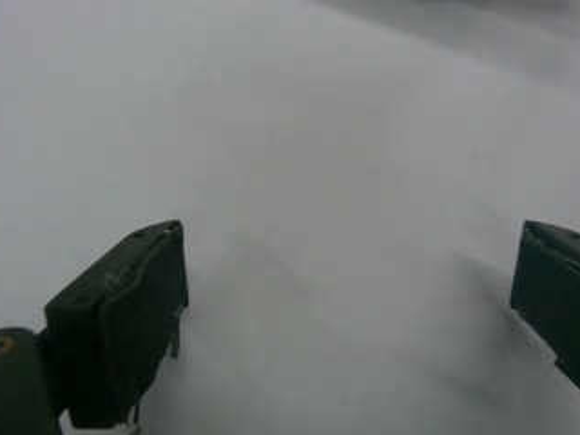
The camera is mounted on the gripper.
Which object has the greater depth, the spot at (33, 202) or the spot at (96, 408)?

spot at (33, 202)

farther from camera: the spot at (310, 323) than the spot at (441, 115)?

No.

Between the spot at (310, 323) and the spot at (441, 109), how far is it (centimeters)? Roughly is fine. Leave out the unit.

9

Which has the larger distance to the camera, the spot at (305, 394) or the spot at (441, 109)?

spot at (441, 109)

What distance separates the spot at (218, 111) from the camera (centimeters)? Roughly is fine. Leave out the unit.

13

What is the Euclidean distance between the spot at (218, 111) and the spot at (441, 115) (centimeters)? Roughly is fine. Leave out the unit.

8

